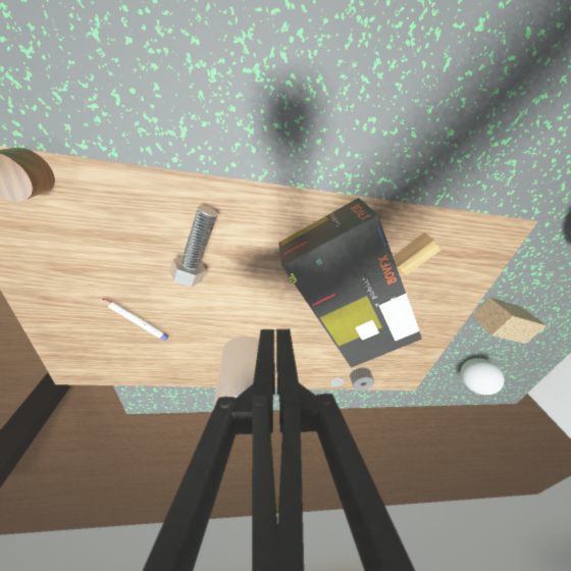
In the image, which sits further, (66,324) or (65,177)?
(66,324)

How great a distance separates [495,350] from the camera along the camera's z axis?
42.7 cm

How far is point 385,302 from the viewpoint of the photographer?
274 mm

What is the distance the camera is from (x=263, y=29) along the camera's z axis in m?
0.19

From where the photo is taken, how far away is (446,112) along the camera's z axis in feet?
0.74

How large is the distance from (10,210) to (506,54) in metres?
0.46

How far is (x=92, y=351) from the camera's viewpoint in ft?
1.16

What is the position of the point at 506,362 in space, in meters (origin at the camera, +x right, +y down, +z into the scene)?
(0.394, 0.137, 0.450)

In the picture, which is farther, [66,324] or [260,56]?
[66,324]

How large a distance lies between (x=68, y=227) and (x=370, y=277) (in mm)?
310

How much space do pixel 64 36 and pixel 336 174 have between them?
0.23 m

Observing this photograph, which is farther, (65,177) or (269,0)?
(65,177)

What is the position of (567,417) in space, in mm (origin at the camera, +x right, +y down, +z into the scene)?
(563, 264, 504)

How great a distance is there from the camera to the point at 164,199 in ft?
0.81

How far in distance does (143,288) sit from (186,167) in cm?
15.3

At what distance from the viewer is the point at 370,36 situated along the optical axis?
19.3cm

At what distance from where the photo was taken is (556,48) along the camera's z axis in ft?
0.68
